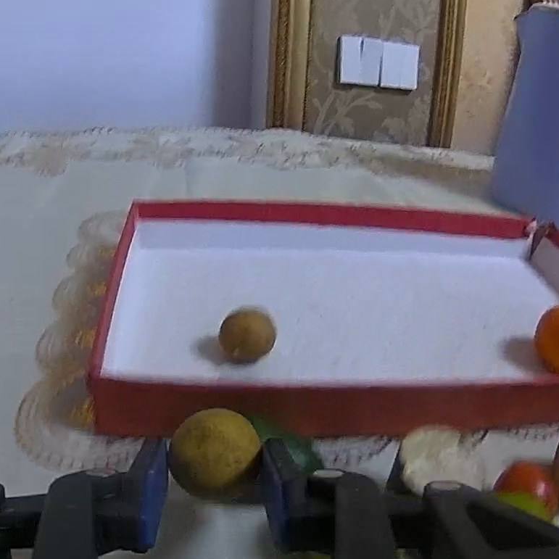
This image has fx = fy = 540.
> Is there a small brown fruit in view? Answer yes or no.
yes
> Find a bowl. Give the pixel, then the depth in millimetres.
I can't spot any bowl.
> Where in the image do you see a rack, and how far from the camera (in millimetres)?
No rack in view, so I can't say.
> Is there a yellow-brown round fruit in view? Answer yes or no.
yes
